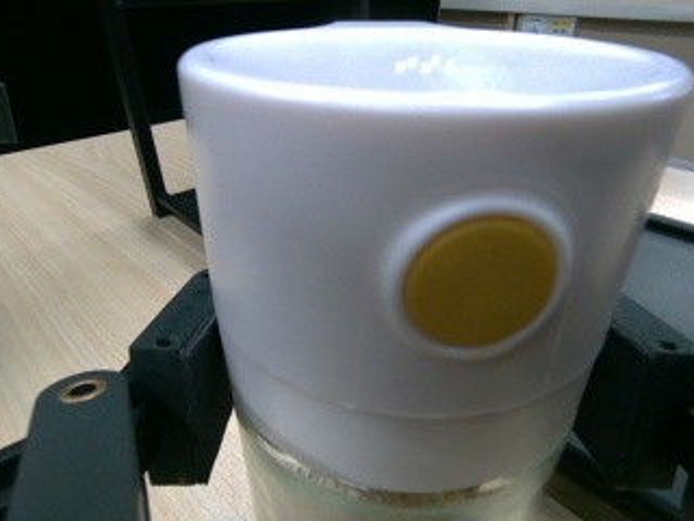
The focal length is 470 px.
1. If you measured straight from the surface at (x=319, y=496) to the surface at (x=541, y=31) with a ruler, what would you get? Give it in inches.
61.3
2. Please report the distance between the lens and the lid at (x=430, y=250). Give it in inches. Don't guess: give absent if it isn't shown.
1.8
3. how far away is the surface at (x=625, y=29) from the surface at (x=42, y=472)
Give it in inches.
61.7
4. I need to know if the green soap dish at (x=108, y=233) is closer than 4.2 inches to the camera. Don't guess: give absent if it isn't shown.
absent
